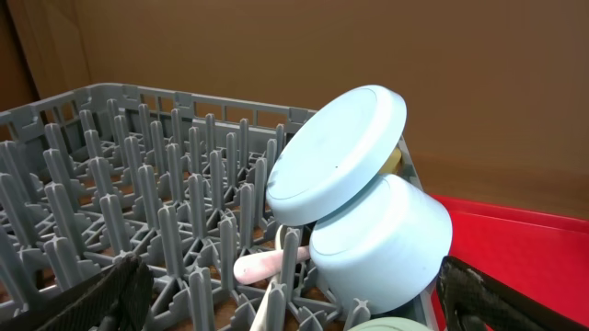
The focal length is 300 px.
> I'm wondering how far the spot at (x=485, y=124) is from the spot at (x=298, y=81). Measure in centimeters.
Just about 35.9 centimeters.
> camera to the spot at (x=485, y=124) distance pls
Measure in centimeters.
The spot at (x=485, y=124) sits about 55.2 centimeters away.
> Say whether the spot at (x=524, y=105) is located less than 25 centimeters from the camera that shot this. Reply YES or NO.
NO
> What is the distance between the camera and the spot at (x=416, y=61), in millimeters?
Around 519 millimeters.
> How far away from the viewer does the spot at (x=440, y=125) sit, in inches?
Approximately 22.4 inches.
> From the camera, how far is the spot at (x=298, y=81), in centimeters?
About 57.4 centimeters.
